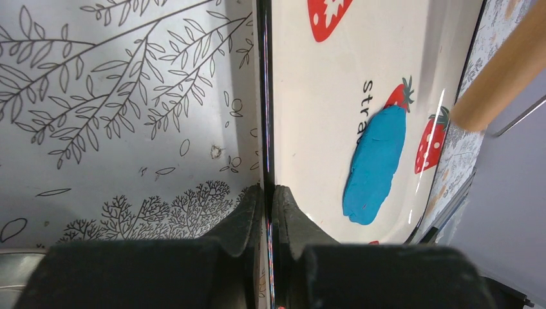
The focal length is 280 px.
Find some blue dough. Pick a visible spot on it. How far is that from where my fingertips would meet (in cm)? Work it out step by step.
Where the fingertips would meet: pixel (270, 192), depth ≈ 14.9 cm
Blue dough: pixel (376, 159), depth ≈ 23.9 cm
Ahead = object depth - fingertip depth = 23.9 - 14.9 = 9.0 cm
Right of the fingertips ≈ 9.0 cm
Down from the fingertips ≈ -1.7 cm
Total distance = √(ahead² + right² + down²) = √(9.0² + 9.0² + (-1.7)²) = 12.8 cm
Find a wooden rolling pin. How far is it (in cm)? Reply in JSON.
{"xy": [516, 64], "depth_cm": 18.7}
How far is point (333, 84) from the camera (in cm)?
16.6
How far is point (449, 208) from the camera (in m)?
0.570
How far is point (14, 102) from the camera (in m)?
0.076
